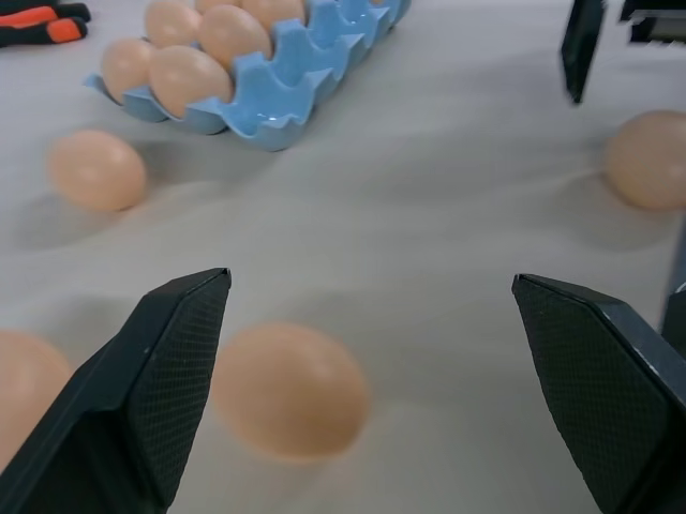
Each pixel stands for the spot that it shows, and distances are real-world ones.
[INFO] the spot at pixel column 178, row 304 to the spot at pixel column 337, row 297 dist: 9.6 centimeters.
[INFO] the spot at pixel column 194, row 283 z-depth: 8.4 centimeters.
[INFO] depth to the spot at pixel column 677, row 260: 17.1 centimeters.
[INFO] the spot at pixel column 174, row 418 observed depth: 6.9 centimeters.
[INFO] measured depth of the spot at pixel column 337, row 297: 16.5 centimeters.
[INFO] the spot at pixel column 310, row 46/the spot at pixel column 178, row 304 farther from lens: The spot at pixel column 310, row 46.
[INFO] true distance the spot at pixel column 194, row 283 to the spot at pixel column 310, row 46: 22.7 centimeters.
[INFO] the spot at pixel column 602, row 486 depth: 6.8 centimeters.
